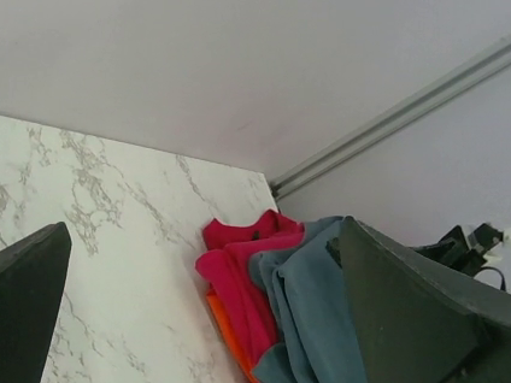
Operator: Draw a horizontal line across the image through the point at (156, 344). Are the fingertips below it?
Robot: no
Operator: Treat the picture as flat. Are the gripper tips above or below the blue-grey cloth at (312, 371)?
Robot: above
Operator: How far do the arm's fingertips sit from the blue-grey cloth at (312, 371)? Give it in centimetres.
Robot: 33.1
